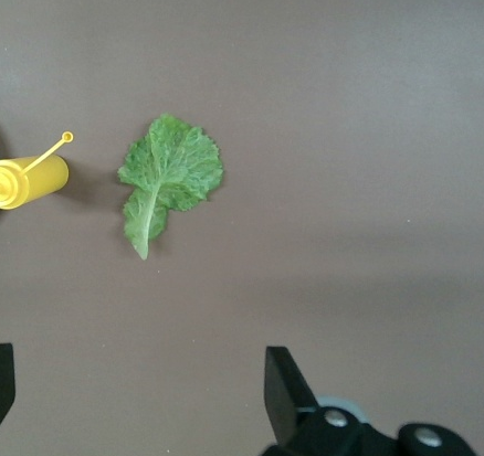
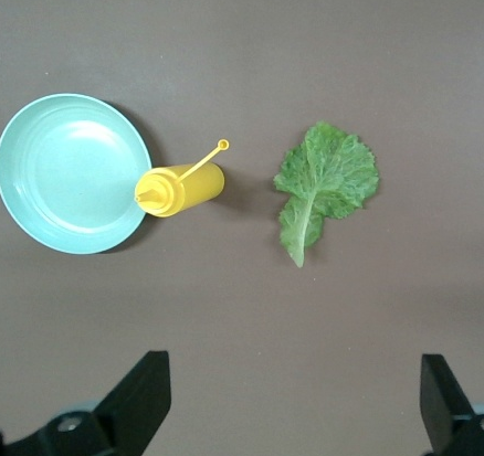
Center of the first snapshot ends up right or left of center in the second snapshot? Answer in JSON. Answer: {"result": "right"}
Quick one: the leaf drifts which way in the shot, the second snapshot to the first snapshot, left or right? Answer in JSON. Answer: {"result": "left"}
